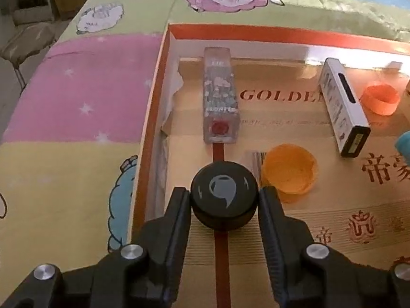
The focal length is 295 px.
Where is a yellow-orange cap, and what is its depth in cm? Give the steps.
Position in the image: (288, 168)
Edges: (266, 152), (310, 189)
Span in the image = sqrt((310 - 266)^2 + (189 - 152)^2) = 57 px
Actual span ≈ 3.1 cm
Distance = focal length * actual span / span in the image = 295 * 3.1 / 57 = 16.0 cm
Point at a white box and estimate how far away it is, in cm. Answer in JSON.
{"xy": [343, 105], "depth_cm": 16.7}
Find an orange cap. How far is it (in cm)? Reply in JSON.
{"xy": [382, 98], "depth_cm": 20.3}
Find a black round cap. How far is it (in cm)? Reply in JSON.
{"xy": [224, 196], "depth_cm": 12.0}
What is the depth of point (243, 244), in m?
0.133
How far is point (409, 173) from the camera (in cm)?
16.4
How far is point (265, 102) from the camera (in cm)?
20.1
